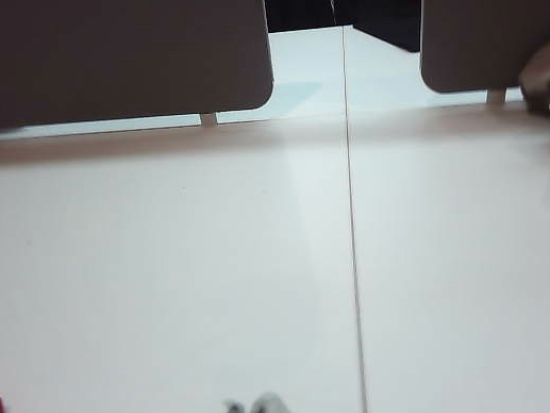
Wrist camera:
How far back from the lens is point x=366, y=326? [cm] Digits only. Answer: 31.4
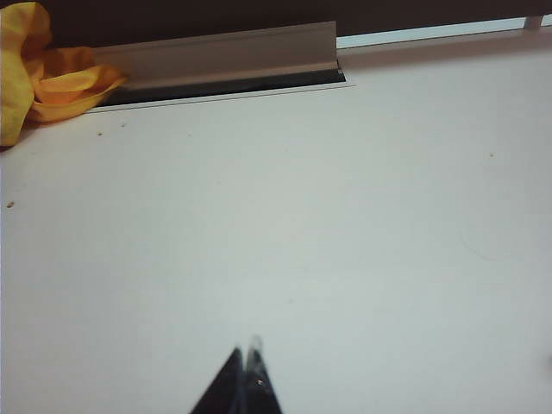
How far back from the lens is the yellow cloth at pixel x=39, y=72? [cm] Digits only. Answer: 54.0
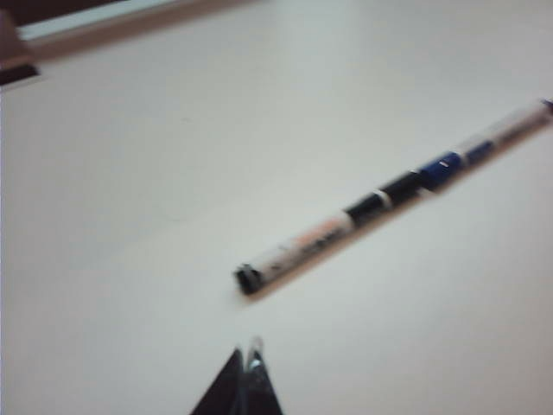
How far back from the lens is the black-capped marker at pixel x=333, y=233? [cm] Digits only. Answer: 23.9
